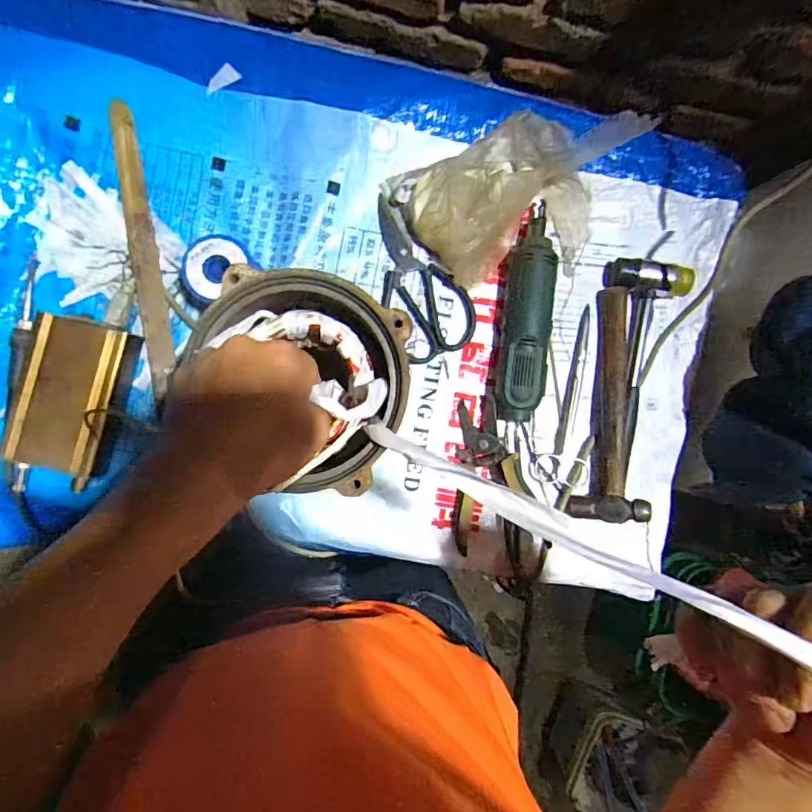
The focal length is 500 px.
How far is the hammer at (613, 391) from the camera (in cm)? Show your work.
Opposite edges: (625, 286), (590, 519)
Real span across the view ≈ 24.1 cm
Span in the image = √((625 - 590)² + (519 - 286)²) = 236 px
Depth = focal length · real span / span in the image = 500 · 24.1 / 236 = 51.1 cm
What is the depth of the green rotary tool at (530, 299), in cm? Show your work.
Opposite edges: (541, 204), (520, 422)
Real span across the view ≈ 22.4 cm
Span in the image = √((541 - 520)² + (422 - 204)²) = 219 px
Depth = focal length · real span / span in the image = 500 · 22.4 / 219 = 51.1 cm
